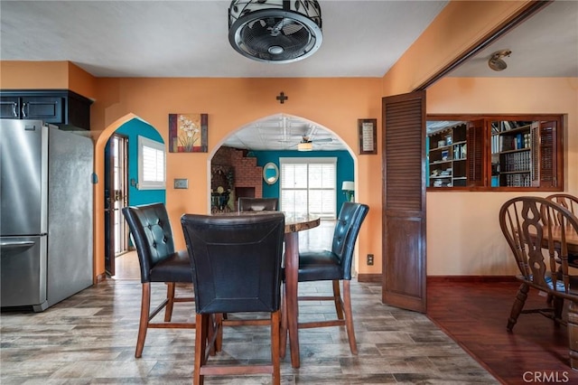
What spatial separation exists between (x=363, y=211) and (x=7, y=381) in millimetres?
2400

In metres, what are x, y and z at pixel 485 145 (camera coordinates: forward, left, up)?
(3.48, -2.43, 0.57)

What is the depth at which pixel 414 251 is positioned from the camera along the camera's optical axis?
2.62 m

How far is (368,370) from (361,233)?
1.85 meters

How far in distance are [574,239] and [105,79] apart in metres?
4.74

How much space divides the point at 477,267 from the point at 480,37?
2814mm

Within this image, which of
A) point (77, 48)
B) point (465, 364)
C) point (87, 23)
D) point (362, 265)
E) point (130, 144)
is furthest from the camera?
point (130, 144)

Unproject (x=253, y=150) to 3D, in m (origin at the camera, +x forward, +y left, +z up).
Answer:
(9.35, 1.18, 1.39)

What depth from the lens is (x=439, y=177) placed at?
469 centimetres

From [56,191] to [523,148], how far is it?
210 inches

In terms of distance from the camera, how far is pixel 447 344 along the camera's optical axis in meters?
2.03

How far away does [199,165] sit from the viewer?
11.2ft

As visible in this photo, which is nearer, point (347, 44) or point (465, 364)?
point (465, 364)

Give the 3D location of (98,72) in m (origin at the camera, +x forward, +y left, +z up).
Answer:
(3.25, 2.19, 1.38)

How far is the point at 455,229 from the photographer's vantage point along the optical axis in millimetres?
3479

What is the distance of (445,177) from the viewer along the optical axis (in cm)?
458

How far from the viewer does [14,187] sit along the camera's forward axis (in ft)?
8.47

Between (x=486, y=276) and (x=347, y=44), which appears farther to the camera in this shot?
(x=486, y=276)

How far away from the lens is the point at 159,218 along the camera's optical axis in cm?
221

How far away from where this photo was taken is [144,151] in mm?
5477

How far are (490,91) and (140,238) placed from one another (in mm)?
4055

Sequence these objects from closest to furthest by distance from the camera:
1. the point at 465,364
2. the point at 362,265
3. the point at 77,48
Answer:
the point at 465,364
the point at 77,48
the point at 362,265

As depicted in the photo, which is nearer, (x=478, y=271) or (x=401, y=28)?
(x=401, y=28)
